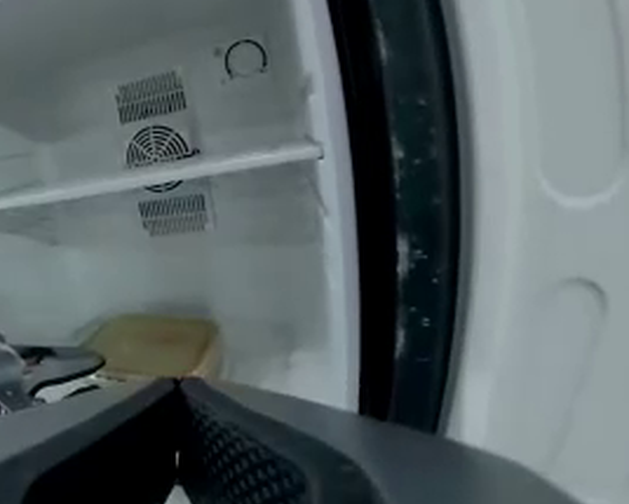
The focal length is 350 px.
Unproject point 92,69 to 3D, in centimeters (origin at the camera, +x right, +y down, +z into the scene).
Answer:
(-24.8, -22.0, 32.8)

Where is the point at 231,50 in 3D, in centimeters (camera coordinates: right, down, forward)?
(-7.7, -21.7, 34.1)

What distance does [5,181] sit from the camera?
11.81 inches

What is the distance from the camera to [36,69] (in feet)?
0.902

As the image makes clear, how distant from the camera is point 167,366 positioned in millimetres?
325

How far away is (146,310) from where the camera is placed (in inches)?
17.62

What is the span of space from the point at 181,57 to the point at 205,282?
0.275m

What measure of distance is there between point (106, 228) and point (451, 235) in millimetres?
414

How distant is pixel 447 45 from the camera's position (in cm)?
12.0

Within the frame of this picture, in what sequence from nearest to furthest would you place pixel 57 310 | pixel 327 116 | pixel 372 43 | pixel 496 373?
pixel 372 43 < pixel 496 373 < pixel 327 116 < pixel 57 310

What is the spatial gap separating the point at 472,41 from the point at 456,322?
10.9 centimetres

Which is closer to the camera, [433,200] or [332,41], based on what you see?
[433,200]

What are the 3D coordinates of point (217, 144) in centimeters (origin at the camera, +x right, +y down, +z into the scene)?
(-10.4, -12.1, 37.8)

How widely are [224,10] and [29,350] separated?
37.4 centimetres

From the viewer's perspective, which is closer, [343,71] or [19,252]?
[343,71]

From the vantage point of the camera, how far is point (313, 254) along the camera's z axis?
0.420m

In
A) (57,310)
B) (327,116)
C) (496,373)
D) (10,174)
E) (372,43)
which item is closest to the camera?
(372,43)

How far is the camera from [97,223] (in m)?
0.404

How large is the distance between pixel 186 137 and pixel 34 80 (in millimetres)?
205

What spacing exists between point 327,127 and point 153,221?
0.995ft

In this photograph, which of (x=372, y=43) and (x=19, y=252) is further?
(x=19, y=252)

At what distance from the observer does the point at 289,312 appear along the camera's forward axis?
0.442 meters

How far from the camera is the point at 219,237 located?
0.418m
